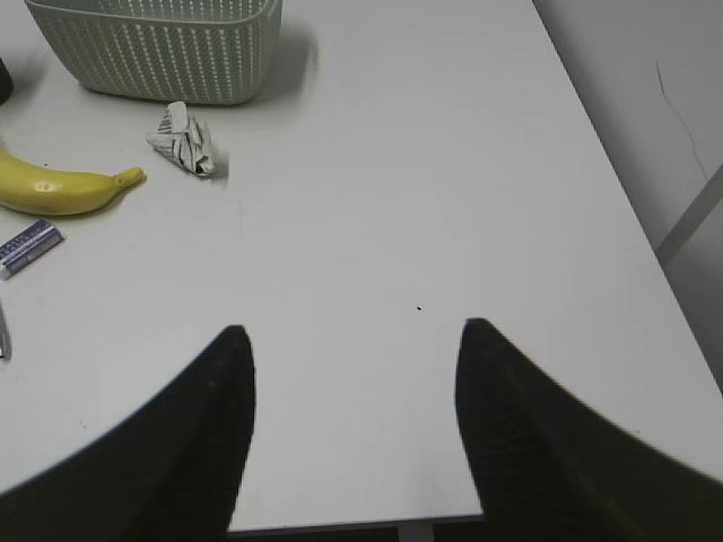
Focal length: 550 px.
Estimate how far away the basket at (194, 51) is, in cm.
45.9
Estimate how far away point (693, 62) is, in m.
0.455
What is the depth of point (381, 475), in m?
0.314
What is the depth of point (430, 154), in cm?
47.7
